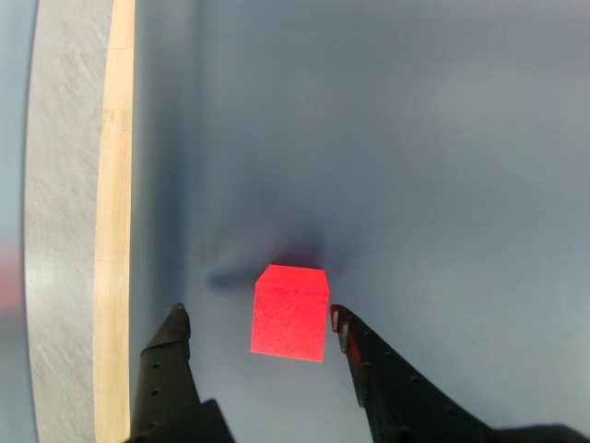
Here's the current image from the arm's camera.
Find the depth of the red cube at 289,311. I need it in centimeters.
About 11.2 cm.
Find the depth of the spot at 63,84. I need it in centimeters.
About 14.7 cm.
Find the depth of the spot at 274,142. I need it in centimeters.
About 14.7 cm.
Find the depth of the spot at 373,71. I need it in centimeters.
About 14.1 cm.
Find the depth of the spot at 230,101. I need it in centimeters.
About 14.5 cm.
